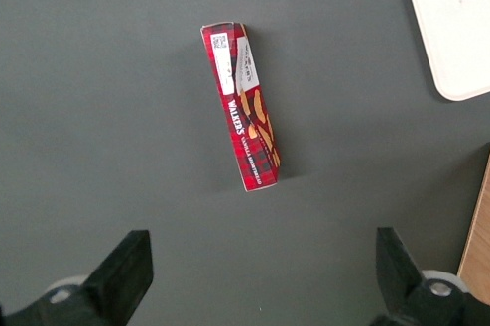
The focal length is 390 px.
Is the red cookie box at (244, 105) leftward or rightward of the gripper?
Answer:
left
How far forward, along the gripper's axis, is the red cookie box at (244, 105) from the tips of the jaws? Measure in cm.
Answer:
32.9 centimetres
